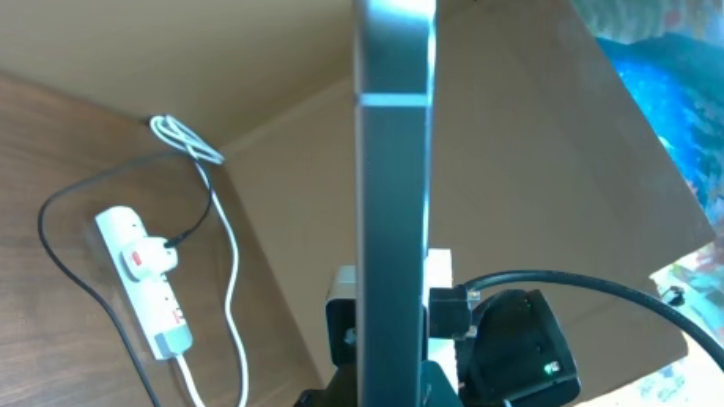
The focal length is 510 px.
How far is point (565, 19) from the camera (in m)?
0.956
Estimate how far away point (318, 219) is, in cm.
103.8
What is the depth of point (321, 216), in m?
1.037
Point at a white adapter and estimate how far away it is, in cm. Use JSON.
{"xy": [145, 260], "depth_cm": 61.3}
